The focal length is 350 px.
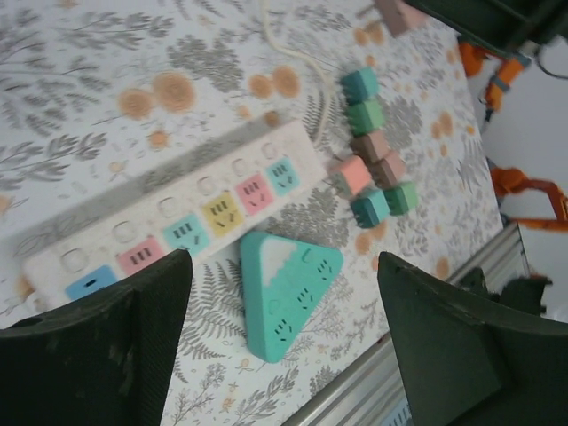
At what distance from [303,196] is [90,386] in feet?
1.22

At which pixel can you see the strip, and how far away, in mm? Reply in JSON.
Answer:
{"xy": [177, 217], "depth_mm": 310}

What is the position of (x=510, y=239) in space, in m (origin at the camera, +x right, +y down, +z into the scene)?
(0.505, 0.056, 0.756)

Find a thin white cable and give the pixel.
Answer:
[284, 49]

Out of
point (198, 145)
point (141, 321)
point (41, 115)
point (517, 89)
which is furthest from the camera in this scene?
point (517, 89)

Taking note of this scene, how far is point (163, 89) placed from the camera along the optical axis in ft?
1.13

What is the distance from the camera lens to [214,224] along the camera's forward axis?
0.33m

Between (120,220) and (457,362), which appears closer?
(457,362)

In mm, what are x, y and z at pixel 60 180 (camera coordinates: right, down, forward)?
(-184, -28, 288)

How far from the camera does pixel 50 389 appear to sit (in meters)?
0.06

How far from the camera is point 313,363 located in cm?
42.3

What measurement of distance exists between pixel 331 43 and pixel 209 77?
0.679 feet

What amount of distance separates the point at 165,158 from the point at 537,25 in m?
0.31

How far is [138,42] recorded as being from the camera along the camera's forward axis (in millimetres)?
333

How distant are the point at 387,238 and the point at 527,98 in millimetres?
463

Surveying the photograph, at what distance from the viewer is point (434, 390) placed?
0.302 feet

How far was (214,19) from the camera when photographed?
382 mm

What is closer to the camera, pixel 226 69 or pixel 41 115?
pixel 41 115

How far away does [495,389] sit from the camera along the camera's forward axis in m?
0.07
